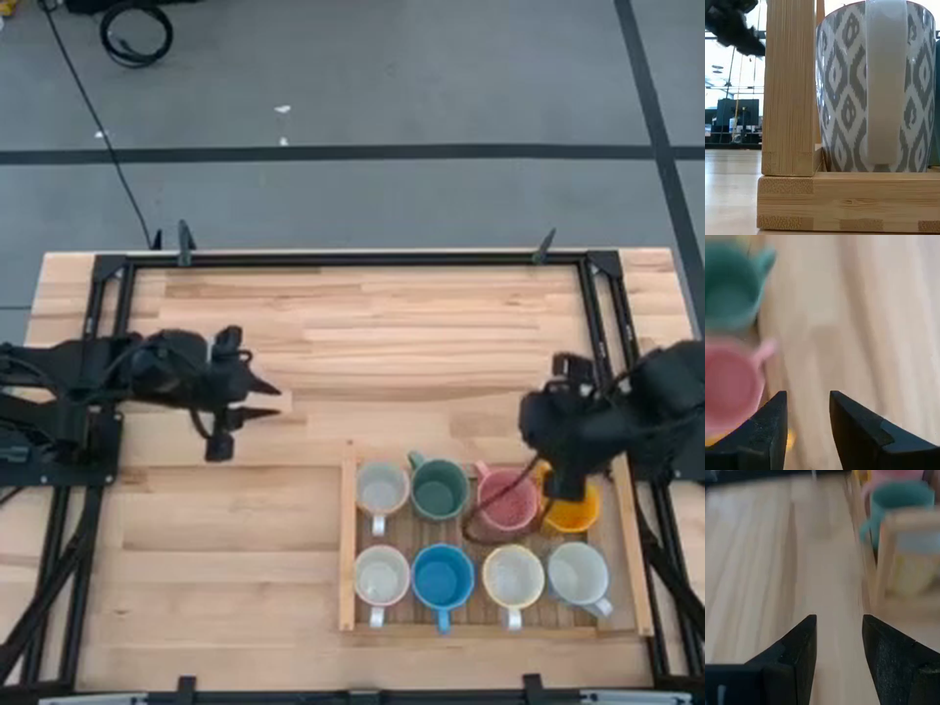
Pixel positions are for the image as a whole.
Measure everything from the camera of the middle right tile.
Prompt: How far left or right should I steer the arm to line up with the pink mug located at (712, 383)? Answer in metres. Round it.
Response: 0.11 metres to the left

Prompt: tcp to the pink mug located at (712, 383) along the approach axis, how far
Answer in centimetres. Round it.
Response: about 17 centimetres

